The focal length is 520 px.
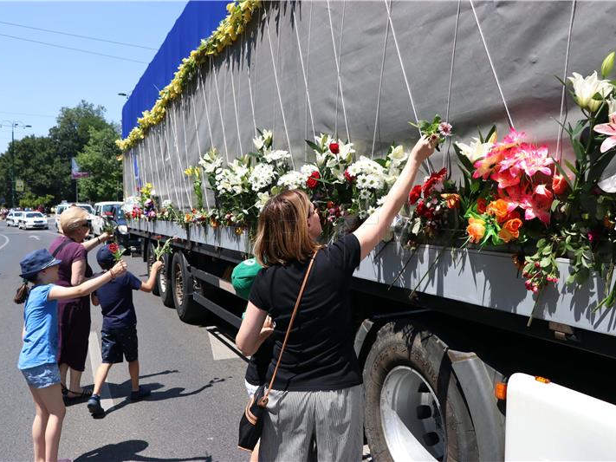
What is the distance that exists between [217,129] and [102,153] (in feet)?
170

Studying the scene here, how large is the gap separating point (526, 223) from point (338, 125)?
165 centimetres

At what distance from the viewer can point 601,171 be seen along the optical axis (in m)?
1.80

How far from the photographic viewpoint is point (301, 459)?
2.19 m

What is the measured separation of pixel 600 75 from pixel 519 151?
0.36 metres

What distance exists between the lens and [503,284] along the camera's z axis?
2.14 m

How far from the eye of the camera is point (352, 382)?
2.22 metres

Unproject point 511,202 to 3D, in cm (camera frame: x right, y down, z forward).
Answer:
(77, -11, 200)

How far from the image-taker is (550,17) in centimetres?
196

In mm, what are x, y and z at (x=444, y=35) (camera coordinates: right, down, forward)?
(630, -908, 2435)

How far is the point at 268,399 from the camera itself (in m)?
2.21

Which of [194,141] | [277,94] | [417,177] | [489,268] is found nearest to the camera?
[489,268]

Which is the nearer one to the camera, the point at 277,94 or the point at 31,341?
the point at 31,341

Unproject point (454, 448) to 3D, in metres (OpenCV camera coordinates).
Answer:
(0.69, 1.02, 2.47)

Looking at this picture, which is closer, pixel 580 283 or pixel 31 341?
pixel 580 283

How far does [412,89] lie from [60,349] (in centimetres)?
390

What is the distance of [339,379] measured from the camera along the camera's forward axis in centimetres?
219

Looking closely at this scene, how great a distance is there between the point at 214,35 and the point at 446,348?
4164mm

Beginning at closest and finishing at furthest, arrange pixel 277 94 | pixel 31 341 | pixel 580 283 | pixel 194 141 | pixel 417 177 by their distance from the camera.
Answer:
pixel 580 283 → pixel 417 177 → pixel 31 341 → pixel 277 94 → pixel 194 141

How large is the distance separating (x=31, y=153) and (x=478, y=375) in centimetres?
8761

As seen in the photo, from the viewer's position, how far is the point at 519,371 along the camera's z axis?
2.33 meters

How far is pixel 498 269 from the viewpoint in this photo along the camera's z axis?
217 centimetres

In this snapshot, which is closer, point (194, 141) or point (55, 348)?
point (55, 348)
